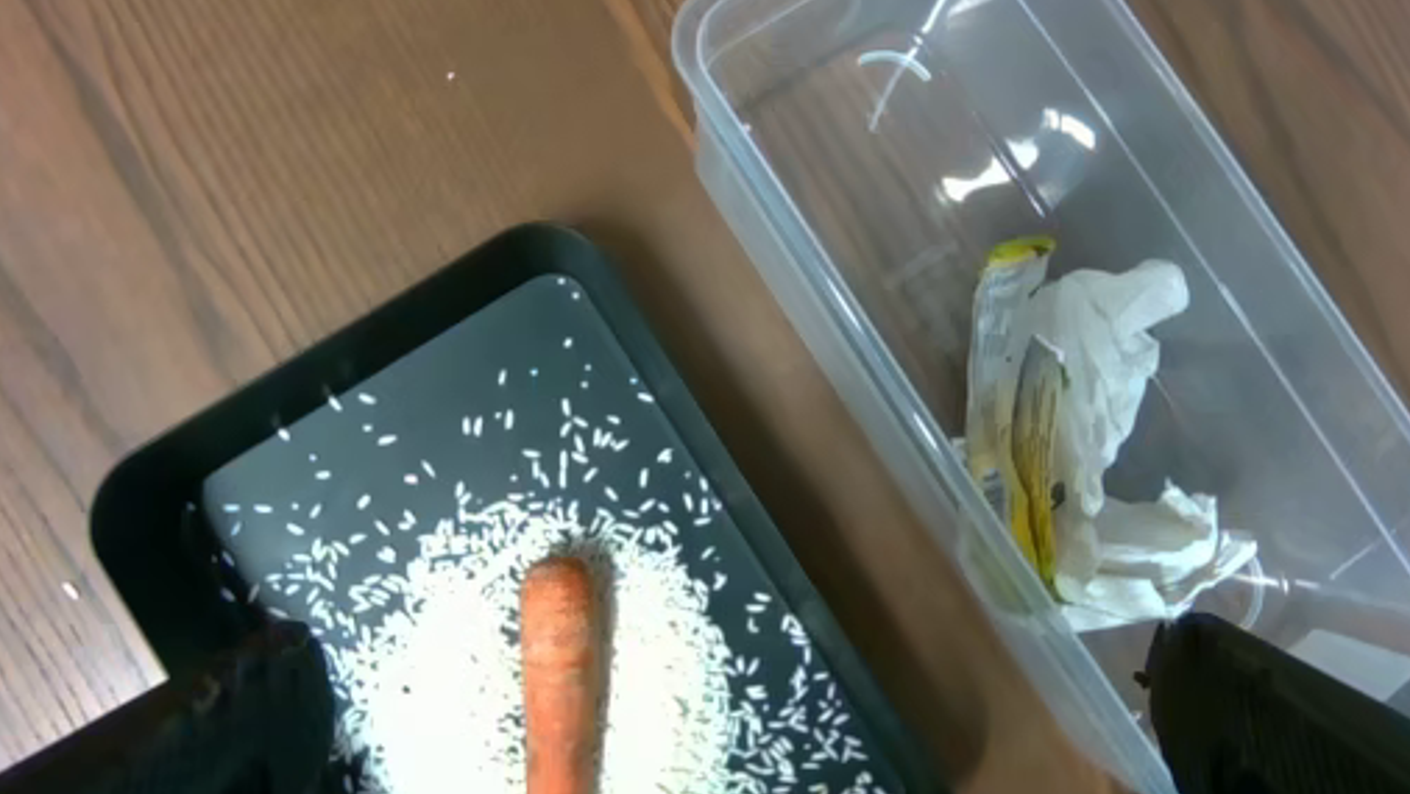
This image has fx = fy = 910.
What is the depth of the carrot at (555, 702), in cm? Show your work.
Actual span ~ 2.5 cm
Edges: (525, 702), (594, 702)
Apparent span = 594 - 525 = 69 px
Distance = focal length * actual span / apparent span = 910 * 2.5 / 69 = 33.0 cm
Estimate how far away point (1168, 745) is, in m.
0.09
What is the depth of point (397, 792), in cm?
31.9
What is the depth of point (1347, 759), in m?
0.06
